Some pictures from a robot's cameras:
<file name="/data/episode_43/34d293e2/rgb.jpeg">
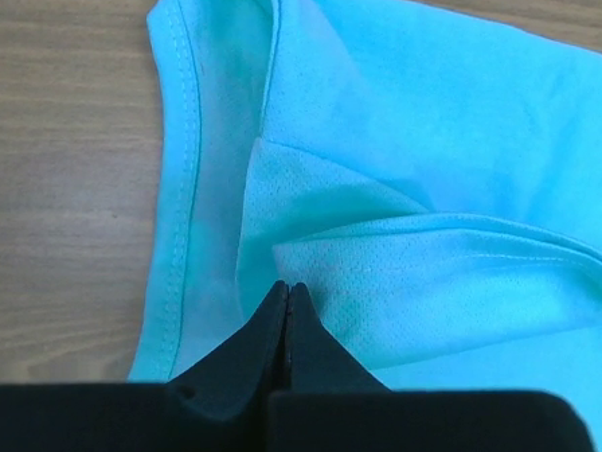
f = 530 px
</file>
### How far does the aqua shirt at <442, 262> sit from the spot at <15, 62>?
About 176 mm

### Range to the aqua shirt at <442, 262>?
About 198 mm

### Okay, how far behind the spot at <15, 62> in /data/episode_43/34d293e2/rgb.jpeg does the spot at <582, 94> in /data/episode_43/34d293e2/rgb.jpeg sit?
About 31 mm

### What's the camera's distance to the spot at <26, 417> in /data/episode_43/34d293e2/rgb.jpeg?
About 33 mm

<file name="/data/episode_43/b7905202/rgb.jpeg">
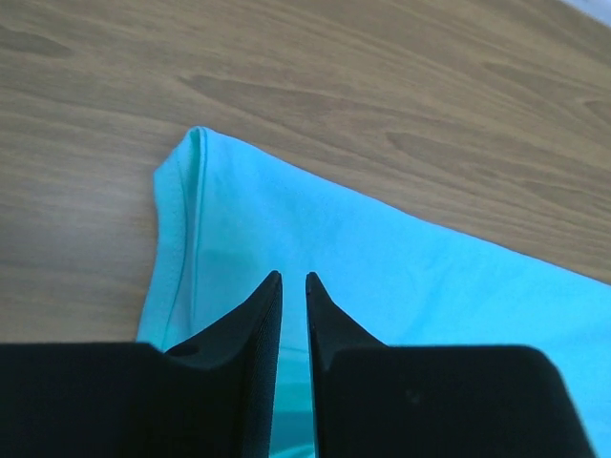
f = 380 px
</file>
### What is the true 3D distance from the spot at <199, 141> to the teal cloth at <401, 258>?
About 134 mm

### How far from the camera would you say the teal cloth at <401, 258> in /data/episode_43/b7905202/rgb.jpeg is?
About 230 mm

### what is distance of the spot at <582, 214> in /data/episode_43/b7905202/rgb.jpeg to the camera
About 284 mm

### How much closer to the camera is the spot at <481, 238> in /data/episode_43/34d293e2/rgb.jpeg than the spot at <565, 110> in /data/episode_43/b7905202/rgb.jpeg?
76 mm

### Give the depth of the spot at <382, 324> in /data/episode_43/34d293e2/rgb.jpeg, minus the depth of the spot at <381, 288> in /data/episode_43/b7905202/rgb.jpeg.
-33 mm

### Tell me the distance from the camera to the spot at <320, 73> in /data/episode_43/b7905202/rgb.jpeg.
About 215 mm

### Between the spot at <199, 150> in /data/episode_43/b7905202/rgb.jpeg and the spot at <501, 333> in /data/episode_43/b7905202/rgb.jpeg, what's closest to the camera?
The spot at <199, 150> in /data/episode_43/b7905202/rgb.jpeg

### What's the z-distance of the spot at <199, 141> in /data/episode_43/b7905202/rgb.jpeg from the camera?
About 183 mm

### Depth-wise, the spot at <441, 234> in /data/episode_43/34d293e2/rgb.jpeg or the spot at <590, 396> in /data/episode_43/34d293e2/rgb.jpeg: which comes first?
The spot at <441, 234> in /data/episode_43/34d293e2/rgb.jpeg

